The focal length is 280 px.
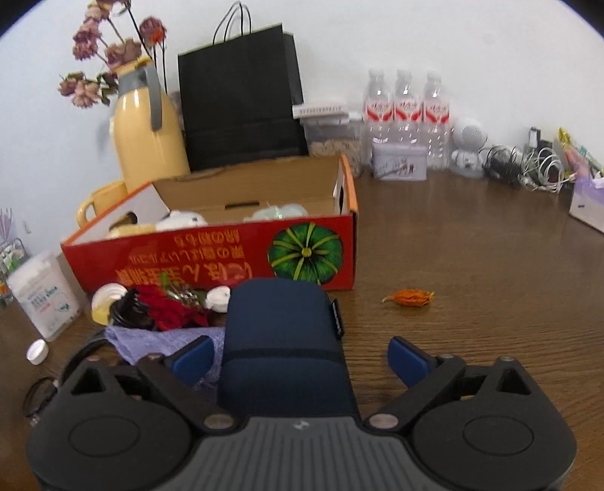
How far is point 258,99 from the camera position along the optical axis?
0.467 metres

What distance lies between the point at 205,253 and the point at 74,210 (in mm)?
1096

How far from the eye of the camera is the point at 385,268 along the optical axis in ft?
0.845

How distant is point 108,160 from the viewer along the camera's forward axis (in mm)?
709

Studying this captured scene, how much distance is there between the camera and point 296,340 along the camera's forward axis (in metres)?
0.145

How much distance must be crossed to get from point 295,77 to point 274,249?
0.459 meters

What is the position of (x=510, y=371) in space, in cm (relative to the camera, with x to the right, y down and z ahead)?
(7.0, 3.3, 7.0)

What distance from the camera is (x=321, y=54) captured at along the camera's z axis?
0.481m

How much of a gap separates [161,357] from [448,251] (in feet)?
0.920

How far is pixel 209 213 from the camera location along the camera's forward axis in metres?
0.431

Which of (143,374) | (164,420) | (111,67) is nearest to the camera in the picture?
(164,420)

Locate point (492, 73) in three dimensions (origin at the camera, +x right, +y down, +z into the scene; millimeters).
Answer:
(437, -457, 406)

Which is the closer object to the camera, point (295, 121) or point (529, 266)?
point (529, 266)

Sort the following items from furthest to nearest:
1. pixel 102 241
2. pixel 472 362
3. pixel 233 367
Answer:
1. pixel 102 241
2. pixel 472 362
3. pixel 233 367

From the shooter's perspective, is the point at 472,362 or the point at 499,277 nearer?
the point at 472,362

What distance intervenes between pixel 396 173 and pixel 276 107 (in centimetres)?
25.9

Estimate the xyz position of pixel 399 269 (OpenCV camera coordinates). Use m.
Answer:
(0.091, -0.003, 0.253)

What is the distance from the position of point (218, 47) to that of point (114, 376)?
2.008ft

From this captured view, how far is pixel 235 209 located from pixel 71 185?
91.8 centimetres

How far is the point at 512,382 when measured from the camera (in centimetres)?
6.9

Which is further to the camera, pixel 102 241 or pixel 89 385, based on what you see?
pixel 102 241

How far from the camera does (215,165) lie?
0.560 meters

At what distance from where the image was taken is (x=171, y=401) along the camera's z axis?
0.061 meters
